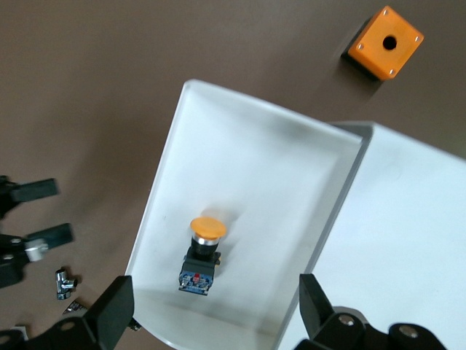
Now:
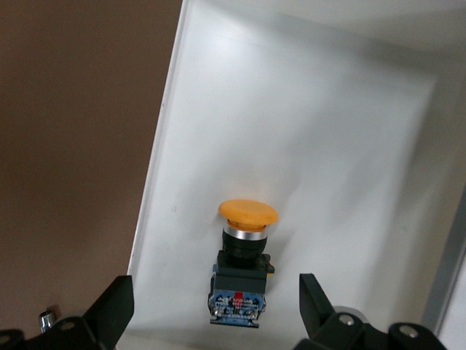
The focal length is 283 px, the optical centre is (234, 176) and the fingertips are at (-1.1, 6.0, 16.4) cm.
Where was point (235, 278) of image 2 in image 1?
[196, 265]
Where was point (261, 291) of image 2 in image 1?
[211, 274]
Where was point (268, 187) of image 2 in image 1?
[223, 212]
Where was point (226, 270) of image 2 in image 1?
[191, 260]
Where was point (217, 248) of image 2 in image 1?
[188, 245]
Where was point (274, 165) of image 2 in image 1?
[229, 199]
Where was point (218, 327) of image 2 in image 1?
[183, 293]
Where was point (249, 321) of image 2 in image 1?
[202, 291]
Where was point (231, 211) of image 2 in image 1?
[197, 226]
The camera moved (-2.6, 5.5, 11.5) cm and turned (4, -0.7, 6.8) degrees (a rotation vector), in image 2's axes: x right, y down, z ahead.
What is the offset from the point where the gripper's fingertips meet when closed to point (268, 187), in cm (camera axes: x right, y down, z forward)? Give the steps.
Same point in image 1: (223, 212)
Lens distortion: small
Without the rotation = (223, 212) rotated by (-4, 0.7, -6.8) degrees = (232, 233)
Disparity in y = 233 - 187 = 46 px
Pixels from centre = 233 - 176 = 57 px
Depth = (focal length × move down - pixels from centre × move ahead) / disparity = (283 × 5.5 - 57 × 11.5) / 46 = (1556.5 - 655.5) / 46 = 901 / 46 = 19.6 cm
Right of the camera = (x - centre x) × depth / focal length = (268 - 234) × 19.6 / 283 = 2.4 cm
Down from the camera = (y - centre y) × depth / focal length = (187 - 176) × 19.6 / 283 = 0.8 cm
From the fingertips = (right, down, depth) - fingertips = (2.4, 0.8, 19.6) - (-1.1, 6.0, 16.4) = (3.5, -5.2, 3.2) cm
Between the fingers? no
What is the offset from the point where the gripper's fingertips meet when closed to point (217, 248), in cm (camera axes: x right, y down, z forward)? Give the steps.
Same point in image 1: (188, 245)
Lens distortion: small
Without the rotation = (188, 245) rotated by (-4, 0.7, -6.8) degrees = (200, 271)
Disparity in y = 271 - 248 = 23 px
Pixels from centre = 271 - 176 = 95 px
Depth = (focal length × move down - pixels from centre × move ahead) / disparity = (283 × 5.5 - 95 × 11.5) / 23 = (1556.5 - 1092.5) / 23 = 464 / 23 = 20.2 cm
Right of the camera = (x - centre x) × depth / focal length = (217 - 234) × 20.2 / 283 = -1.2 cm
Down from the camera = (y - centre y) × depth / focal length = (248 - 176) × 20.2 / 283 = 5.1 cm
From the fingertips = (right, down, depth) - fingertips = (-1.2, 5.1, 20.2) - (-1.1, 6.0, 16.4) = (-0.1, -0.9, 3.8) cm
Between the fingers? no
